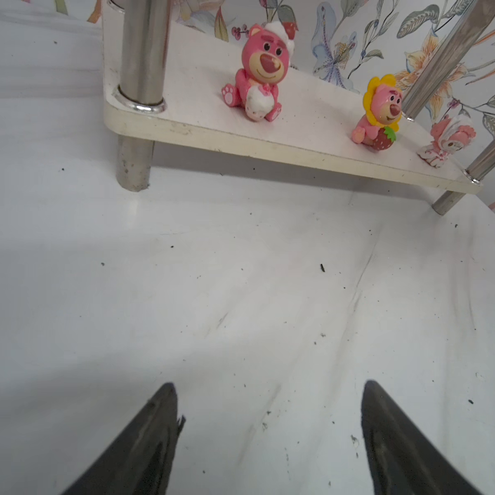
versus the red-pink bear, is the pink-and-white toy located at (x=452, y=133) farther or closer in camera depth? Farther
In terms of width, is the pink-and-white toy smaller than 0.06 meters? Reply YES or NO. YES
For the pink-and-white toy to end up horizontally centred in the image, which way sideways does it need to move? Left
